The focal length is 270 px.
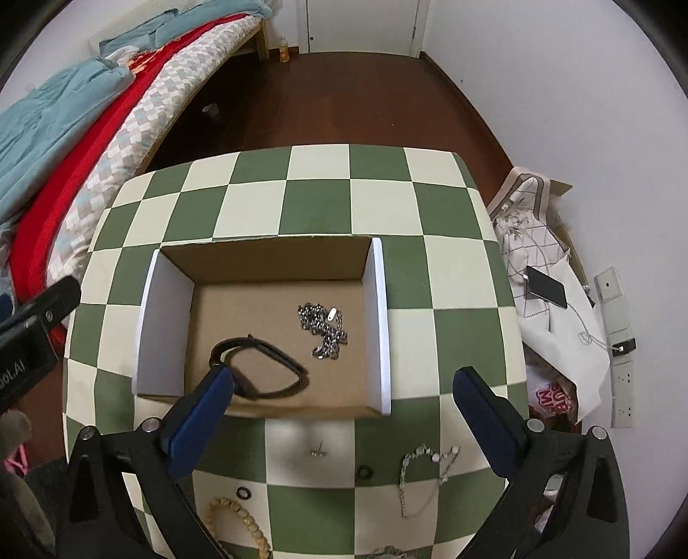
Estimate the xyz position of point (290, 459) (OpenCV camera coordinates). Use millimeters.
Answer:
(-43, 141, 187)

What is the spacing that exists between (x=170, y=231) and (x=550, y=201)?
34.38 inches

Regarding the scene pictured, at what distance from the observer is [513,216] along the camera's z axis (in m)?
0.563

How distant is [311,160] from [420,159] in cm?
14.4

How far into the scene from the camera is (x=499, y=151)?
35.62 inches

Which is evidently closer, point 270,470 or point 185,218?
point 270,470

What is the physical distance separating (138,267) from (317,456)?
0.285 meters

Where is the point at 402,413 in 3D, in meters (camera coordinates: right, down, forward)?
(0.051, 0.103, 0.204)

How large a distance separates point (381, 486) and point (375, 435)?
5.0cm

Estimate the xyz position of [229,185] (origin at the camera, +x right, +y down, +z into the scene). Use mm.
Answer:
(-140, -133, 289)

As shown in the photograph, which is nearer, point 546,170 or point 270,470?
point 270,470

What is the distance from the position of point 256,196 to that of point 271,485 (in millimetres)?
298

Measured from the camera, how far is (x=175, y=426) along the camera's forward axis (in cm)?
6.3

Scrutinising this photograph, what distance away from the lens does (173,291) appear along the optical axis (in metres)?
0.199

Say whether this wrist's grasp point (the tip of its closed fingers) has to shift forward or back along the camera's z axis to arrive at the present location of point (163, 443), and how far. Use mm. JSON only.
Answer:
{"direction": "back", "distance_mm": 73}

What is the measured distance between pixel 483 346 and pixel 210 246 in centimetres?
25.5

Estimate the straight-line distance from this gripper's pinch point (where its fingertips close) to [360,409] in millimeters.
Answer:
69

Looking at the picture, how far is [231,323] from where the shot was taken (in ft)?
0.744

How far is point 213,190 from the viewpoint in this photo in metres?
0.286

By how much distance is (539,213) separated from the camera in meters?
0.581

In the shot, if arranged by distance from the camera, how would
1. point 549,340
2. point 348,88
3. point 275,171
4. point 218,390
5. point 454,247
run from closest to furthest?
point 218,390 < point 454,247 < point 275,171 < point 549,340 < point 348,88

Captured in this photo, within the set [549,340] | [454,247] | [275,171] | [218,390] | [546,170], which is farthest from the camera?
[546,170]

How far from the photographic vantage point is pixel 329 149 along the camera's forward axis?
31.2 cm

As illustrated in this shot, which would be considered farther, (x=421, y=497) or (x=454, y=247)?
(x=454, y=247)

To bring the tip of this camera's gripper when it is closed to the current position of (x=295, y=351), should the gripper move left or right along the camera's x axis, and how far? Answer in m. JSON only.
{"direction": "left", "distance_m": 0.041}

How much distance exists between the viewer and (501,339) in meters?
0.227

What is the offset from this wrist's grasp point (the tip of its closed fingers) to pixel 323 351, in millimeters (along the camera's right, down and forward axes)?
(-17, 12, 87)
